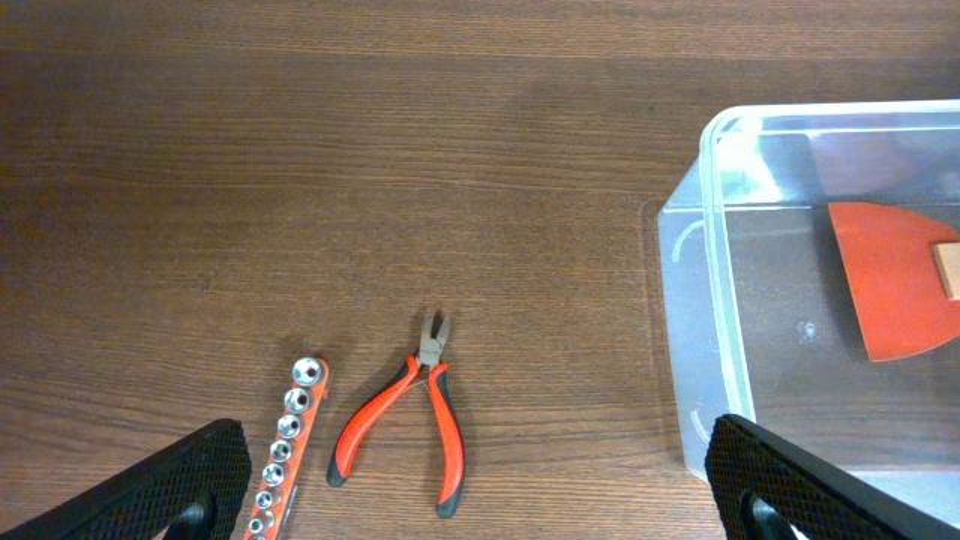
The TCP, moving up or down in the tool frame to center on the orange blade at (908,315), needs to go 76 millimeters down.
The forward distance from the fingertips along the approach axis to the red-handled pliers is 160 millimeters.
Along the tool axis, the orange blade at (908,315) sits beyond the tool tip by 172 millimeters.
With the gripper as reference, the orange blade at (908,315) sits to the right.
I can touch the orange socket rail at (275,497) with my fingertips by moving 111 millimeters to the left, 152 millimeters down and 110 millimeters forward.
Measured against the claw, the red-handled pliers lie left.
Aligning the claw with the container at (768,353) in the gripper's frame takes 173 millimeters to the right and 100 millimeters down.
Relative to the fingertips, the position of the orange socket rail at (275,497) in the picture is lower.
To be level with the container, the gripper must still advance 169 millimeters.
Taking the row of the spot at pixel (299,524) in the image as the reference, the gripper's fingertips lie above it.
